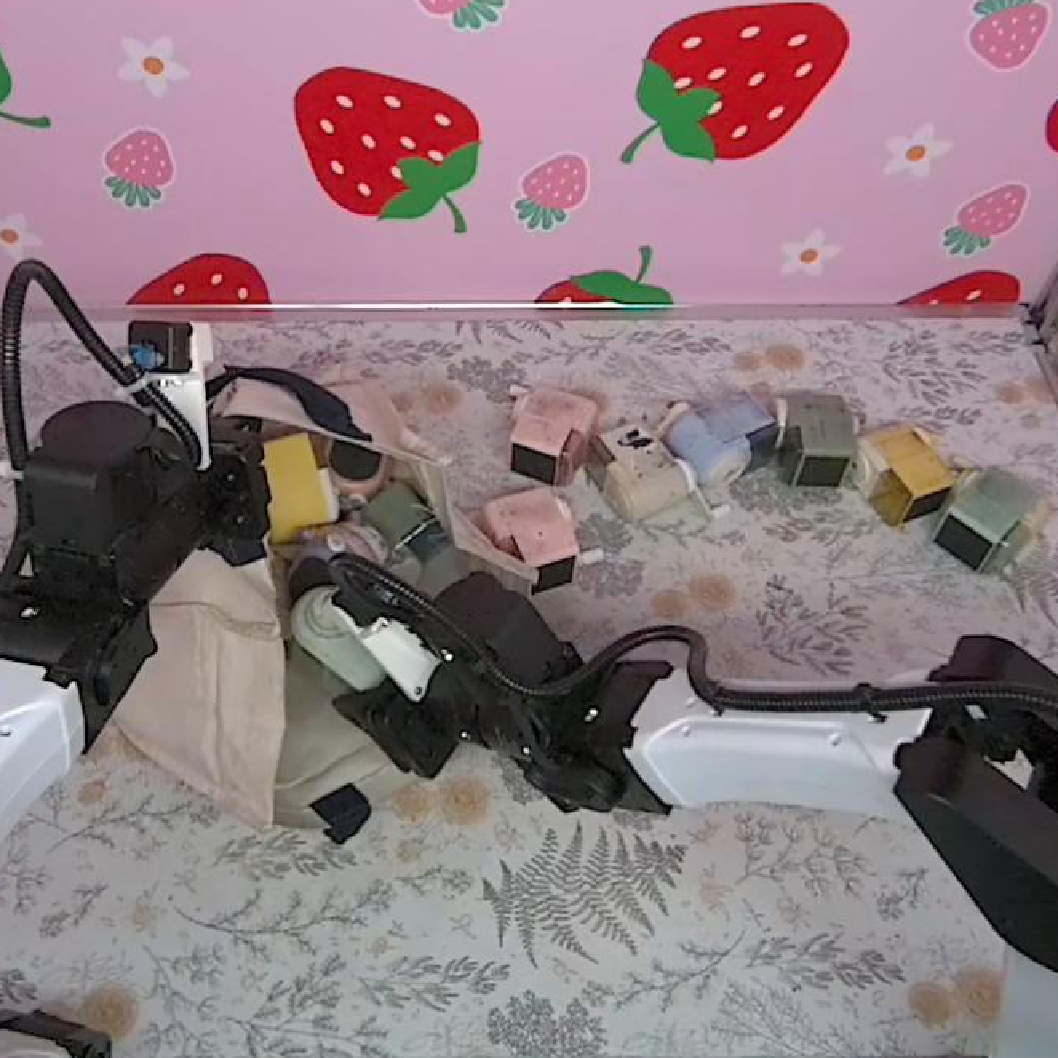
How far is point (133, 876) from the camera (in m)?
0.872
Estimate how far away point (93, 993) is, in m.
0.822
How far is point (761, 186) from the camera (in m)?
1.159
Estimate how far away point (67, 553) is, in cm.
61.8
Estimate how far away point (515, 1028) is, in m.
0.803
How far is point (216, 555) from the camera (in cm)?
79.3
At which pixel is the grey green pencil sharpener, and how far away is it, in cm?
(819, 435), 106.2 cm
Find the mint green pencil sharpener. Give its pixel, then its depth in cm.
(994, 521), 100.6 cm
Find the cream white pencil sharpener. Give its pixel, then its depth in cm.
(644, 477), 105.4 cm
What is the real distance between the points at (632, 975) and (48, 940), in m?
0.420
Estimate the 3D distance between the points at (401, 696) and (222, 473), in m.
0.195
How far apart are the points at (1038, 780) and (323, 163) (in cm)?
82.5
